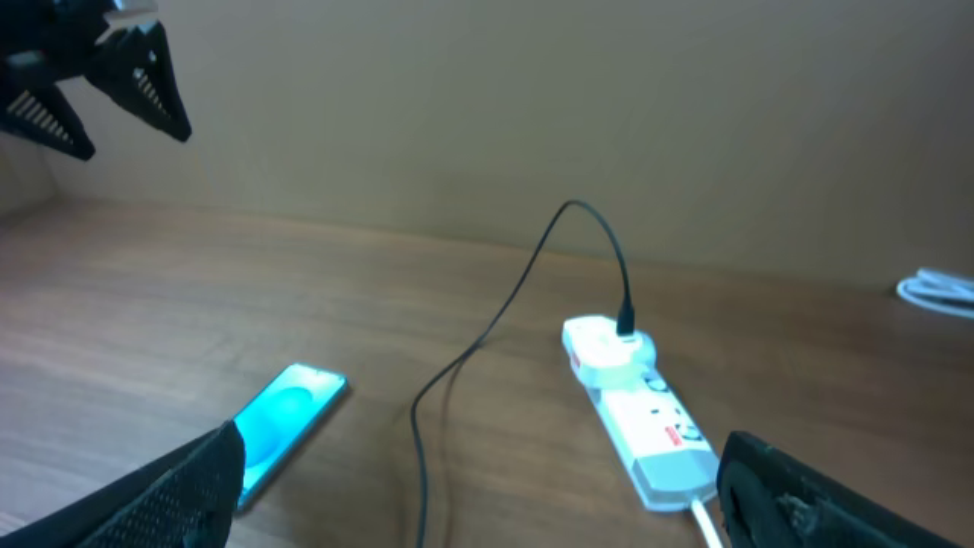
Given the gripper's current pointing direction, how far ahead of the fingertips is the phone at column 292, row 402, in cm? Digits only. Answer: 27.7
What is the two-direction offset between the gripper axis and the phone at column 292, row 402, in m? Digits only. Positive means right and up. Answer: (-0.170, -0.215)
